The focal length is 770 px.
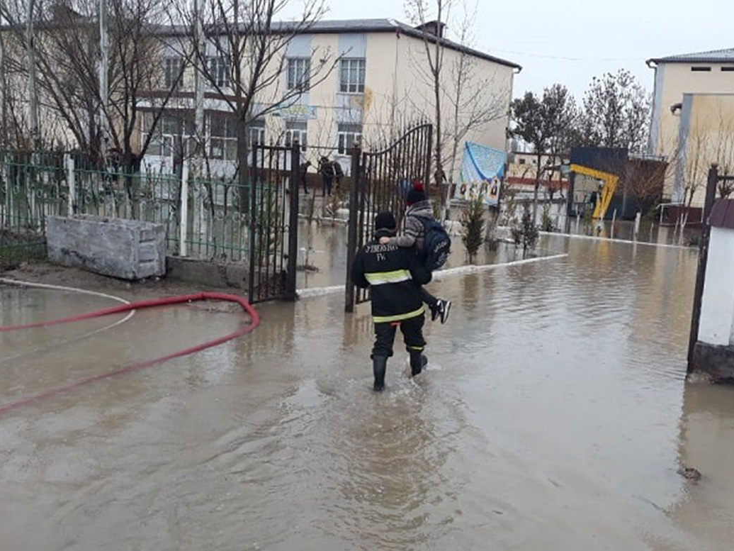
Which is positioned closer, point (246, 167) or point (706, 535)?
point (706, 535)

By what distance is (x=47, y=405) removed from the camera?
5605 mm

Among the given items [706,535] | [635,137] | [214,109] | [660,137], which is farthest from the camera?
[635,137]

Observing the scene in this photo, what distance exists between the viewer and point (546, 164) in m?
36.7

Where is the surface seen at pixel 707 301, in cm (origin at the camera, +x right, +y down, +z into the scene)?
(293, 22, 660)

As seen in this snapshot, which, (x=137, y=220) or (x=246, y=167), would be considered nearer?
(x=137, y=220)

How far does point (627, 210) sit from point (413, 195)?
26136mm

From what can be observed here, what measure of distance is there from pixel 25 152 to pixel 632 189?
2165 centimetres

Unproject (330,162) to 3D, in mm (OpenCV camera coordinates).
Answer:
(-1003, -3101, 21283)

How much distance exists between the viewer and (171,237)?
1074 cm

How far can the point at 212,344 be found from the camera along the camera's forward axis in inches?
292

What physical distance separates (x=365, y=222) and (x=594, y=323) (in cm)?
298

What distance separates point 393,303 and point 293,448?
163 cm

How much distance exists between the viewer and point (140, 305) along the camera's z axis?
889cm

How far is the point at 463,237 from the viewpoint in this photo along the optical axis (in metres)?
14.4

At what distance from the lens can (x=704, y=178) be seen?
1088 inches

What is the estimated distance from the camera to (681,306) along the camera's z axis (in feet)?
34.1

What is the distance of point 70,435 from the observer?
5.07m

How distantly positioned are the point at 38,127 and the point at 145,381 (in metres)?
12.7

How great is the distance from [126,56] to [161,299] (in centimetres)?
944

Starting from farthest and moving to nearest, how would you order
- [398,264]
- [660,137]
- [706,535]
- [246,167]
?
1. [660,137]
2. [246,167]
3. [398,264]
4. [706,535]

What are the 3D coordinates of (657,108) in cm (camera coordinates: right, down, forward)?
(1348, -777, 3568)
